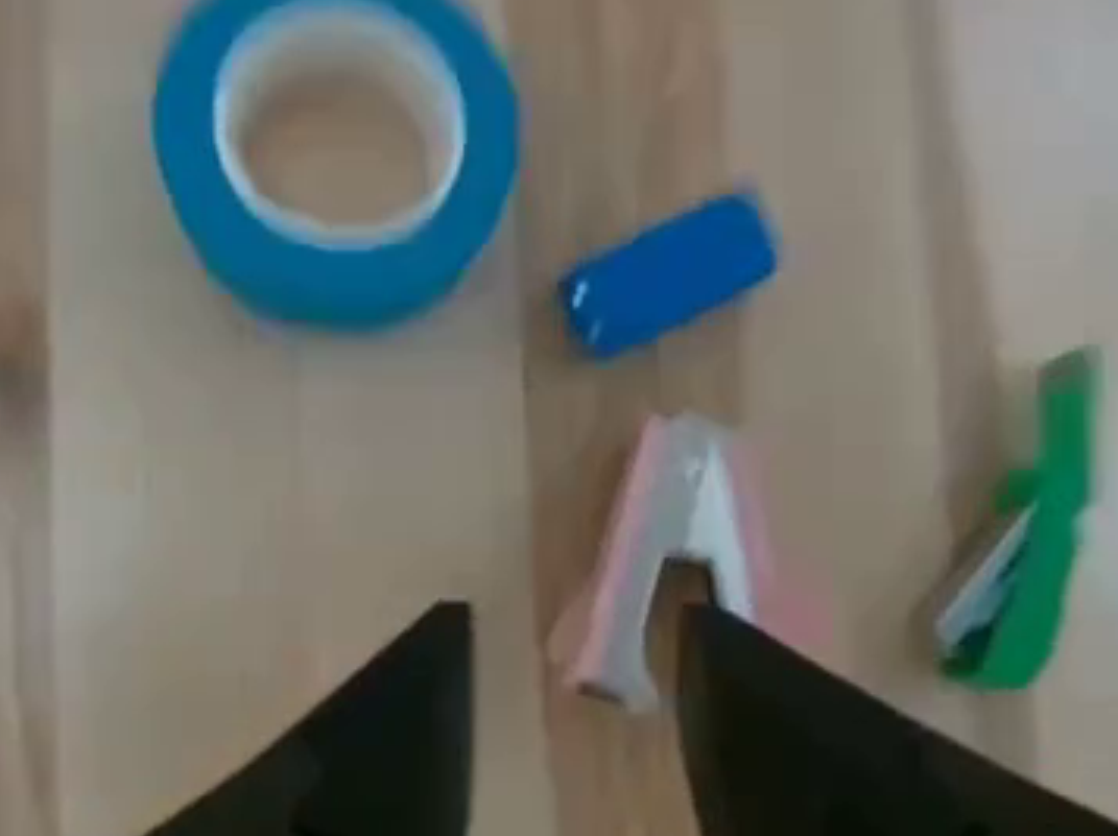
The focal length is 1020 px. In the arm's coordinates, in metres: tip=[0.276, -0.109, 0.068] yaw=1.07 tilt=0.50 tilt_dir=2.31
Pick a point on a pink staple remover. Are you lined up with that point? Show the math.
Pink staple remover: pixel (659, 549)
Where the gripper would land: (469, 622)
Error right in the image ≈ 0.033 m
Error up in the image ≈ 0.013 m
Image right, in the arm's axes = (cos(yaw), sin(yaw)) = (cos(1.07), sin(1.07)) = (0.480, 0.877)
Image up, in the arm's axes = (-sin(yaw), cos(yaw)) = (-0.877, 0.480)
Move = error right · image right + error up · image up = 0.033 · (0.480, 0.877) + 0.013 · (-0.877, 0.480) = (0.004, 0.035) m
Target = tip + move = (0.276, -0.109) + (0.004, 0.035) = (0.280, -0.074) m
Length of the move = √(0.004² + 0.035²) = 0.035 m
Lined up (within 0.02 m)? 0.035 ≥ 0.02, so no
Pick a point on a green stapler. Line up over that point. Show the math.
Green stapler: pixel (1022, 533)
Where the gripper would land: (469, 622)
Error right in the image ≈ 0.109 m
Error up in the image ≈ 0.017 m
Image right, in the arm's axes = (cos(yaw), sin(yaw)) = (cos(1.07), sin(1.07)) = (0.480, 0.877)
Image up, in the arm's axes = (-sin(yaw), cos(yaw)) = (-0.877, 0.480)
Move = error right · image right + error up · image up = 0.109 · (0.480, 0.877) + 0.017 · (-0.877, 0.480) = (0.037, 0.104) m
Target = tip + move = (0.276, -0.109) + (0.037, 0.104) = (0.313, -0.005) m
Length of the move = √(0.037² + 0.104²) = 0.110 m
Lined up already (within 0.02 m)? 0.110 ≥ 0.02, so no
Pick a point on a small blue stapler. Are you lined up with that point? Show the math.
Small blue stapler: pixel (671, 270)
Where the gripper would land: (469, 622)
Error right in the image ≈ 0.034 m
Error up in the image ≈ 0.063 m
Image right, in the arm's axes = (cos(yaw), sin(yaw)) = (cos(1.07), sin(1.07)) = (0.480, 0.877)
Image up, in the arm's axes = (-sin(yaw), cos(yaw)) = (-0.877, 0.480)
Move = error right · image right + error up · image up = 0.034 · (0.480, 0.877) + 0.063 · (-0.877, 0.480) = (-0.039, 0.060) m
Target = tip + move = (0.276, -0.109) + (-0.039, 0.060) = (0.237, -0.049) m
Length of the move = √((-0.039)² + 0.060²) = 0.072 m
Lined up (within 0.02 m)? 0.072 ≥ 0.02, so no
